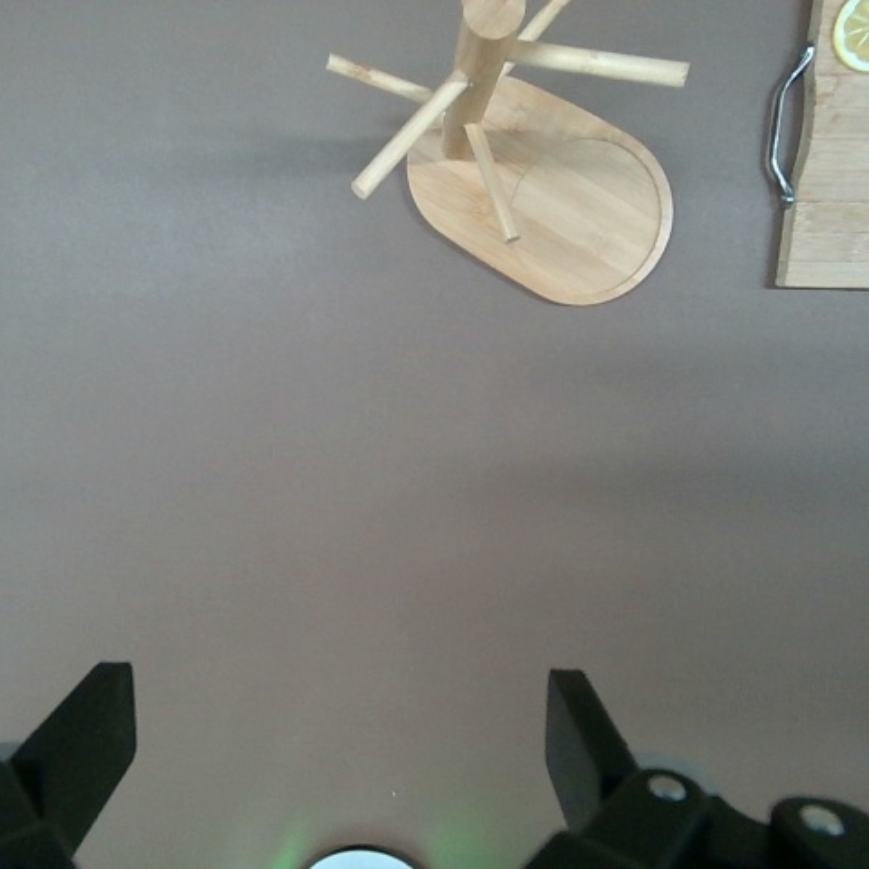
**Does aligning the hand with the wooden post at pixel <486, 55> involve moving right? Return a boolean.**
true

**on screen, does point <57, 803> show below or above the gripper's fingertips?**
Point <57, 803> appears below the gripper's fingertips in the picture.

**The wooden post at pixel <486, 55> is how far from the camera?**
In this image, the depth of the wooden post at pixel <486, 55> is roughly 0.294 m.

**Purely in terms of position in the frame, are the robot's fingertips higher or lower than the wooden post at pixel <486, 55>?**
In the frame, the robot's fingertips appear lower than the wooden post at pixel <486, 55>.

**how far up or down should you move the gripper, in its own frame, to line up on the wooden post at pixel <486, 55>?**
The up/down offset of the wooden post at pixel <486, 55> from the tool axis, in the gripper frame, is 0.213 m up.

